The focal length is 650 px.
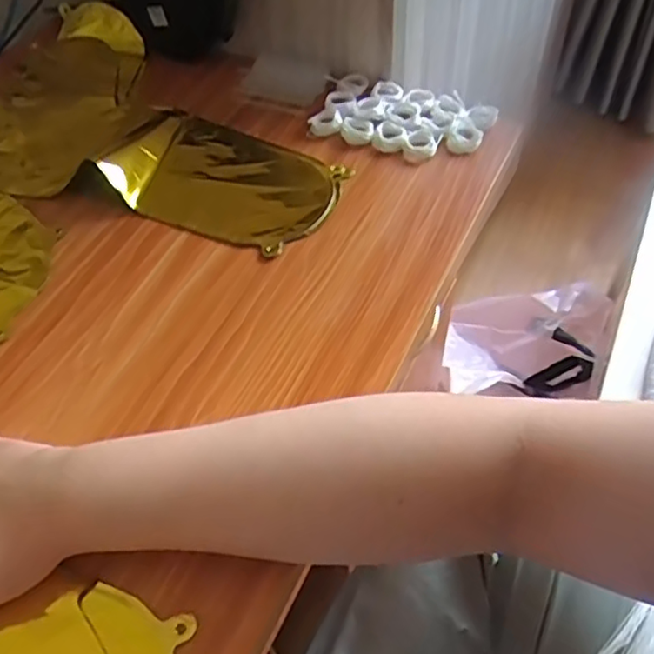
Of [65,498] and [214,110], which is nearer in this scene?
[65,498]

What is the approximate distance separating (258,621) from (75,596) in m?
0.101

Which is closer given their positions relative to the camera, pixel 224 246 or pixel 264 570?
pixel 264 570

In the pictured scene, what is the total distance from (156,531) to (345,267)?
24.3 centimetres

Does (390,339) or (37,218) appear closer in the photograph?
(390,339)

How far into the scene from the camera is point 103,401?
1.426ft

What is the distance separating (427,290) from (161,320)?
19.5 cm

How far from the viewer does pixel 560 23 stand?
60.12 inches

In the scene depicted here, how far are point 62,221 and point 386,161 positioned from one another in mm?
279

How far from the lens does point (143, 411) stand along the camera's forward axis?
1.413 feet

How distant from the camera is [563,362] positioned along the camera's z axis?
3.423ft

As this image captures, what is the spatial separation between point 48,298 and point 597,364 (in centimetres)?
81.9

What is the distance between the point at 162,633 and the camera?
33.8cm

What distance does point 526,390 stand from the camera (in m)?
1.079

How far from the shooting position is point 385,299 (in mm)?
477

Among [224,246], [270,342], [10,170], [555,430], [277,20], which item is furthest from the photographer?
[277,20]

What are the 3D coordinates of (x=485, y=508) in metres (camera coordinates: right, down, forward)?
(0.077, 0.088, 0.314)

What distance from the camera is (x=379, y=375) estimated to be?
44.1 centimetres

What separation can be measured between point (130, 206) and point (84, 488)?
10.64 inches

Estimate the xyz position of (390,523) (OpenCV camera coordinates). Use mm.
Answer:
(32, 99, 326)

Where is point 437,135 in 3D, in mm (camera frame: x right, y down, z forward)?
(97, -169, 568)

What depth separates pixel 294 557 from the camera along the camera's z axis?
13.41 inches

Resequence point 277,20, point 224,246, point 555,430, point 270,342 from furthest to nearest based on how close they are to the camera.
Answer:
1. point 277,20
2. point 224,246
3. point 270,342
4. point 555,430
